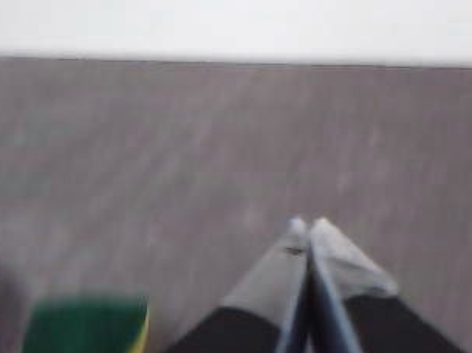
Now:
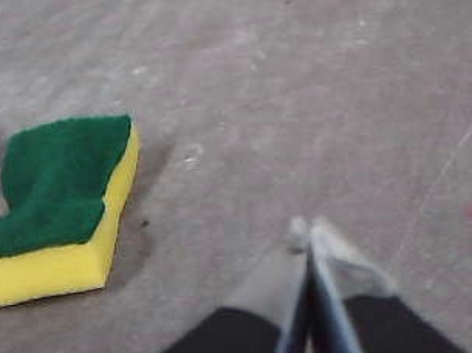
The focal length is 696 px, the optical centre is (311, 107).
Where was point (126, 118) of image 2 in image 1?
[142, 302]
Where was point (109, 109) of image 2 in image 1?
[122, 278]
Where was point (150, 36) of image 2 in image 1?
[166, 200]
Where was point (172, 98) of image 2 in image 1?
[182, 276]
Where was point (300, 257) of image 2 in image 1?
on the gripper
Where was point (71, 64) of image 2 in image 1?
[89, 217]
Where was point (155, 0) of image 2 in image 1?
[173, 160]
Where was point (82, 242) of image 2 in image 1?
out of view
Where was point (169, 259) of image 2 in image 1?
out of view
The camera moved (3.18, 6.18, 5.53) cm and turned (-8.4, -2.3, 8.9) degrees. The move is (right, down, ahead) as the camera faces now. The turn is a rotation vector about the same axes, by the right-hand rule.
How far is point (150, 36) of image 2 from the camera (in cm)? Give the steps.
Same point in image 1: (166, 200)
Lens distortion: small
Without the rotation = (166, 200) rotated by (8.4, 2.3, -8.9) degrees = (204, 116)
Disparity in y = 116 - 36 = 80 px
Pixels from centre = 116 - 107 = 9 px
Depth = (focal length * move down - pixels from centre * move ahead) / disparity = (696 * 6.18 - 9 * 5.53) / 80 = (4301.28 - 49.77) / 80 = 4251.51 / 80 = 53.1 cm
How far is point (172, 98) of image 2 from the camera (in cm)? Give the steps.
Same point in image 1: (182, 276)
Lens distortion: small
Without the rotation = (182, 276) rotated by (8.4, 2.3, -8.9) degrees = (233, 186)
Disparity in y = 186 - 98 = 88 px
Pixels from centre = 186 - 107 = 79 px
Depth = (focal length * move down - pixels from centre * move ahead) / disparity = (696 * 6.18 - 79 * 5.53) / 88 = (4301.28 - 436.87) / 88 = 3864.41 / 88 = 43.9 cm
